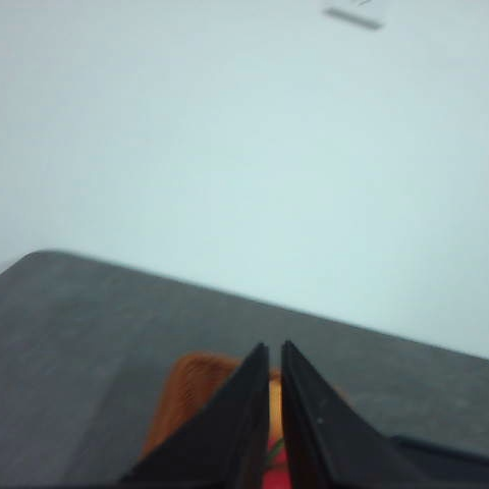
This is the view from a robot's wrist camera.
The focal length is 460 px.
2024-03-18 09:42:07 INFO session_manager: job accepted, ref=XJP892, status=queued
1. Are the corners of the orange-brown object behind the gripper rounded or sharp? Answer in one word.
Rounded
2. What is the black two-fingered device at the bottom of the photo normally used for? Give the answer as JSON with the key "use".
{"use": "gripping and picking up objects"}
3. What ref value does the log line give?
The ref value in the log line is XJP892.
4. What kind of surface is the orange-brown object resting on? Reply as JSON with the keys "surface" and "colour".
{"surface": "flat tabletop", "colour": "dark grey"}
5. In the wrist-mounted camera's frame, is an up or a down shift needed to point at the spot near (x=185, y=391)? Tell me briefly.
That's a move down.
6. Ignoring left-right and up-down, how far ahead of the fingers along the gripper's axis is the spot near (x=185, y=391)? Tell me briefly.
The spot near (x=185, y=391) is 0.290 m ahead.
